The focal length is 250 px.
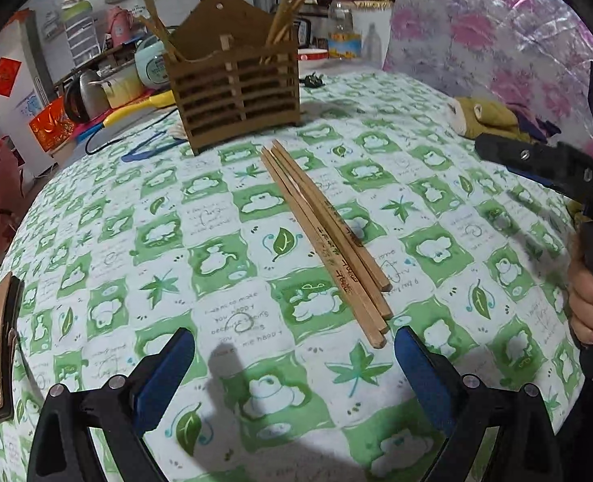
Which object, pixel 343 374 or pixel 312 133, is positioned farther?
pixel 312 133

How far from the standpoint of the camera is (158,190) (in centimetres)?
22.3

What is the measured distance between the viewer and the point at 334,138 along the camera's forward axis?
26.4 centimetres

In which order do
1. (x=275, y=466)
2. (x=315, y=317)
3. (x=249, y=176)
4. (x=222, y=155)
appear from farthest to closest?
(x=222, y=155) > (x=249, y=176) > (x=315, y=317) > (x=275, y=466)

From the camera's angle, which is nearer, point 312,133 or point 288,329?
point 288,329

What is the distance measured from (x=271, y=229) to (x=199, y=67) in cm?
19.3

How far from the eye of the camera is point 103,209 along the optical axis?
216 mm

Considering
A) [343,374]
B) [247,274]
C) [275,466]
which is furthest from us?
[247,274]

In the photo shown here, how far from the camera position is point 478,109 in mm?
260

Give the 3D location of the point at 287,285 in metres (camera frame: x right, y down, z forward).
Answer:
(-0.005, 0.026, 0.146)

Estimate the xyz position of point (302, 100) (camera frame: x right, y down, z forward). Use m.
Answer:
(0.011, -0.233, 0.366)

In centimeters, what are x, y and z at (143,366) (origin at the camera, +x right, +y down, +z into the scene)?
(-5.7, 4.5, 7.1)

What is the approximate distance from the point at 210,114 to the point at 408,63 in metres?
0.670

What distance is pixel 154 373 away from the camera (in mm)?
69

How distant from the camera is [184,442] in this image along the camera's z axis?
0.272 ft

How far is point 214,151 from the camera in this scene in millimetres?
268

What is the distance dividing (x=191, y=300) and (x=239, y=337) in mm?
42

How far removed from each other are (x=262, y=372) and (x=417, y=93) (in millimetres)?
560

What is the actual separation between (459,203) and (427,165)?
5.9 centimetres

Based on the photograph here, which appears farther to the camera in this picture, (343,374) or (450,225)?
(450,225)

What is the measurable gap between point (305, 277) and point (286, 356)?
49mm

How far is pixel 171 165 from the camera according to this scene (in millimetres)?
256

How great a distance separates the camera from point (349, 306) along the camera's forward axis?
133 mm
